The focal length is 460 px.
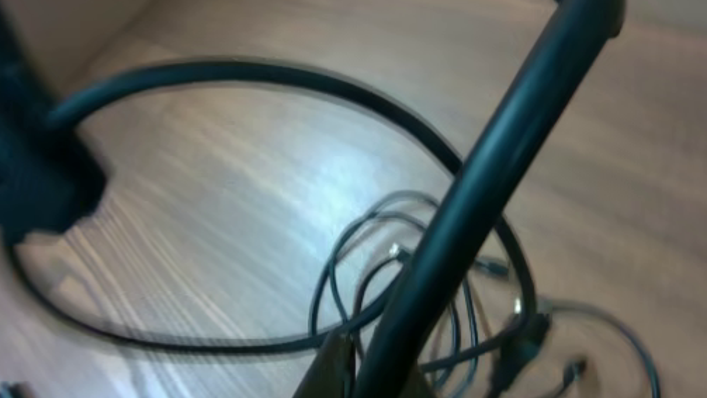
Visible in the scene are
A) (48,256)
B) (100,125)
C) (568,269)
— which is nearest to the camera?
(568,269)

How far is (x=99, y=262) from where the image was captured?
0.598 meters

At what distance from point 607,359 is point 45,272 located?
67.1cm

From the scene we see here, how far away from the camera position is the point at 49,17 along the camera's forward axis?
0.747m

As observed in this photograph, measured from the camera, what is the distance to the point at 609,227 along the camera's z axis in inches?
15.88

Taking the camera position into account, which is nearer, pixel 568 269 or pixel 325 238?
pixel 568 269

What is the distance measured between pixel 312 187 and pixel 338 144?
62mm

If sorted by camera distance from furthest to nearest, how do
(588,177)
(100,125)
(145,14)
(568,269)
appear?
(145,14) > (100,125) > (588,177) > (568,269)

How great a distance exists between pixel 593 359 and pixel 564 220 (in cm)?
12.3

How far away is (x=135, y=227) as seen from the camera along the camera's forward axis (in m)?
0.602

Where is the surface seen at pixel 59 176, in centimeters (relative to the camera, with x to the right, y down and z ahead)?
(-6.1, -0.5, 9.6)

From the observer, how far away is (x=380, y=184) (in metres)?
0.504

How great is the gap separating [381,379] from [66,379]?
60.1cm

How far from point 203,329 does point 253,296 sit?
0.066m

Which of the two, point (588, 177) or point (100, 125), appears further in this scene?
point (100, 125)

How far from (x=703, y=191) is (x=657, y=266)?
0.271ft

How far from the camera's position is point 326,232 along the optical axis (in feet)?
1.644

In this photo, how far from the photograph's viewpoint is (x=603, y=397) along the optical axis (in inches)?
13.83

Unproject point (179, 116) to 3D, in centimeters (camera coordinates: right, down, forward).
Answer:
(-25.6, -12.2, 67.3)

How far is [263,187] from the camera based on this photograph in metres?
0.559

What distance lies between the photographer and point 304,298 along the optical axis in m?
0.476

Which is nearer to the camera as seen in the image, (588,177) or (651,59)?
(588,177)

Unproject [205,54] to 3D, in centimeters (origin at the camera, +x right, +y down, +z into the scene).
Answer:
(-23.3, -23.0, 72.0)
